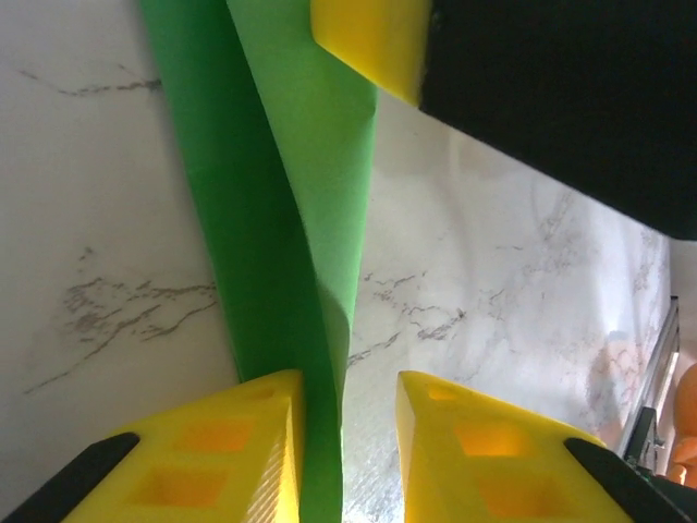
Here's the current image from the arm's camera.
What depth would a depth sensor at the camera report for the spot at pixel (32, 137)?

6.2 cm

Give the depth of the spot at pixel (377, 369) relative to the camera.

12.1 cm

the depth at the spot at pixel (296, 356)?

9.7 cm

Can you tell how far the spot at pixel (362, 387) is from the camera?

11.7 cm

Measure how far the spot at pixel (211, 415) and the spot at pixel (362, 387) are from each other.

5.5 cm

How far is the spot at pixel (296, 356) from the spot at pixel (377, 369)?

3.3 cm

